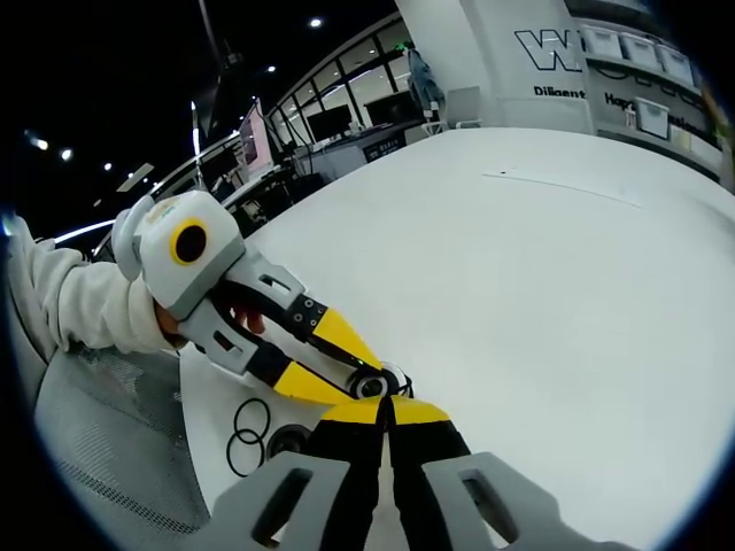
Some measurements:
<question>How far does the camera sit from the held wheel located at (370,386)? Give it in inches.</question>
<answer>around 5.3 inches</answer>
<question>Please tell me the depth of the point at (465,458) as seen from the camera. Give it in inches.</question>
<answer>around 2.0 inches</answer>
<question>i need the depth for the point at (273,191)
Give it in inches.</question>
<answer>around 120.9 inches</answer>
